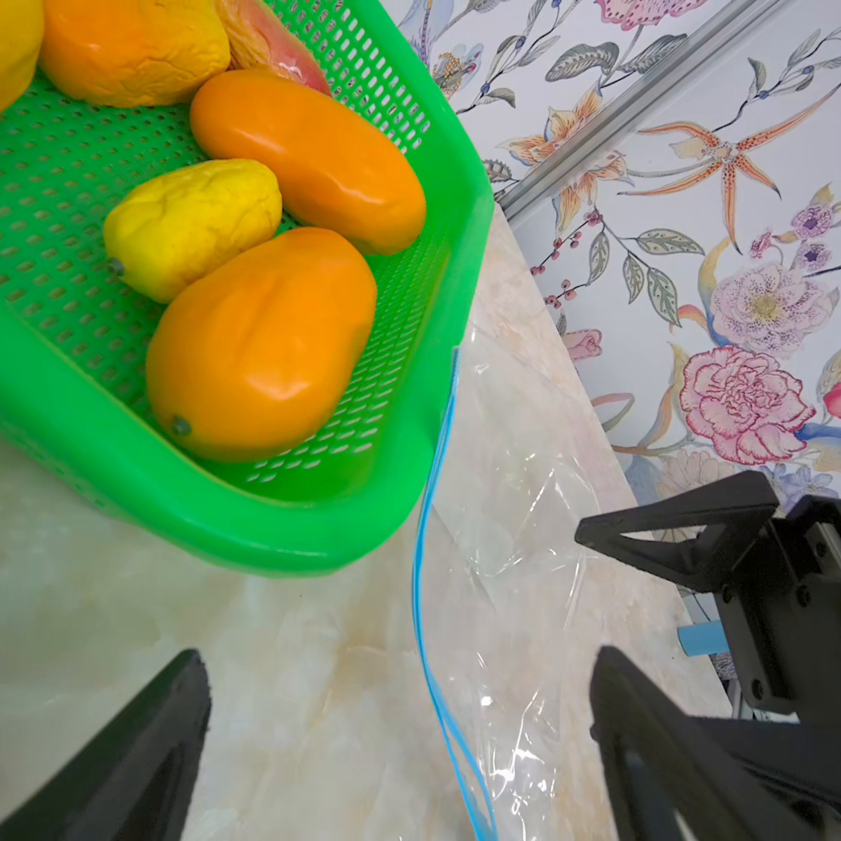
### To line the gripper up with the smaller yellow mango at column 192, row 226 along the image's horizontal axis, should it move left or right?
left

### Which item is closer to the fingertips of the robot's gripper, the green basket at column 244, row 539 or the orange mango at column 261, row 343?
green basket

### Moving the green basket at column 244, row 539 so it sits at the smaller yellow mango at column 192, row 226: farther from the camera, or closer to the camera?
farther

